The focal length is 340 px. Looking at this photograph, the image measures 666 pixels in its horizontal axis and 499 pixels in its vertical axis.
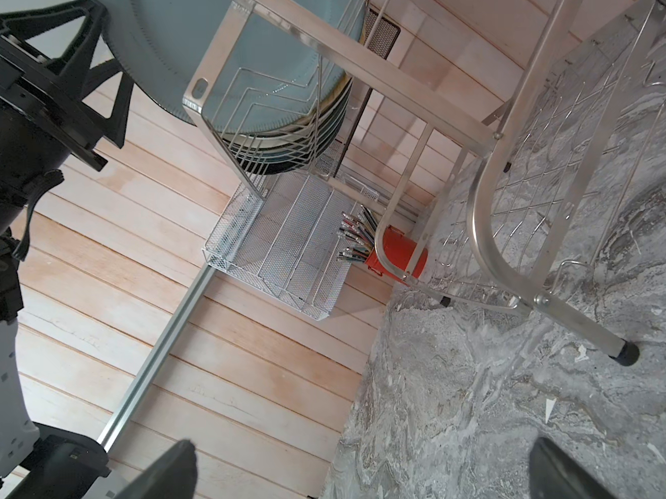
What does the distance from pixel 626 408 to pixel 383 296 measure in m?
0.723

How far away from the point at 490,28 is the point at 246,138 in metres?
0.459

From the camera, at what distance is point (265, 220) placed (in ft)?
2.796

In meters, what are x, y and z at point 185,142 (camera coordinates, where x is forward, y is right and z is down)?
(0.949, -0.383, -0.262)

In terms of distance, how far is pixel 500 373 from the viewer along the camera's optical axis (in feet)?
1.102

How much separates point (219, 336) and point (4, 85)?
640 millimetres

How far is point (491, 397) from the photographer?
0.331 meters

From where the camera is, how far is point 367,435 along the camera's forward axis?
23.34 inches

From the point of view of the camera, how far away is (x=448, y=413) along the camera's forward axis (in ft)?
1.276

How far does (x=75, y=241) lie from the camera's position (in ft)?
2.717

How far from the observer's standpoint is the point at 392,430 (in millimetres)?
503

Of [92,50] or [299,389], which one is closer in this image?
[92,50]

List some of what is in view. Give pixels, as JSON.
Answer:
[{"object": "steel dish rack", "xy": [493, 218]}]

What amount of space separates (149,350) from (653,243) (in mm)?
871

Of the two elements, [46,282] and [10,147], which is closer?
[10,147]

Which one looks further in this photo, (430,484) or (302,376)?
(302,376)

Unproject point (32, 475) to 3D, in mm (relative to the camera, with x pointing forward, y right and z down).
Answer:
(389, -324, 232)

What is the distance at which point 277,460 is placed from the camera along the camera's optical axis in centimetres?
76.6
